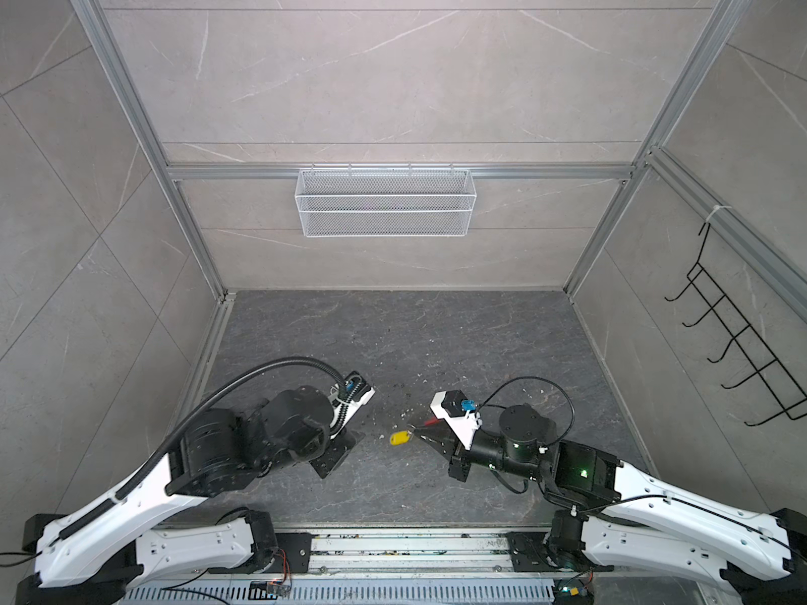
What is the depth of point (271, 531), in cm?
67.0
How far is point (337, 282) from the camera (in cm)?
124.8
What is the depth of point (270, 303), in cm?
119.7
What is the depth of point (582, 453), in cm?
51.2
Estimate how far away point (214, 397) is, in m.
0.386
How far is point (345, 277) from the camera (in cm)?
122.9
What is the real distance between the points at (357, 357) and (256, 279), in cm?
46.0
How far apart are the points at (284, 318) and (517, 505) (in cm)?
80.9
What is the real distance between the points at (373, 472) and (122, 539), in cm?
54.3
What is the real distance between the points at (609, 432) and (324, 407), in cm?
83.0
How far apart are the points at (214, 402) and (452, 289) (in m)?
0.965
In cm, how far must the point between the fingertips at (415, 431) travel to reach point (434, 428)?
4.6
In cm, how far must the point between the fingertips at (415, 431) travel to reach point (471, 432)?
10.6
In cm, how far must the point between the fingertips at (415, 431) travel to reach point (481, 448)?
12.5
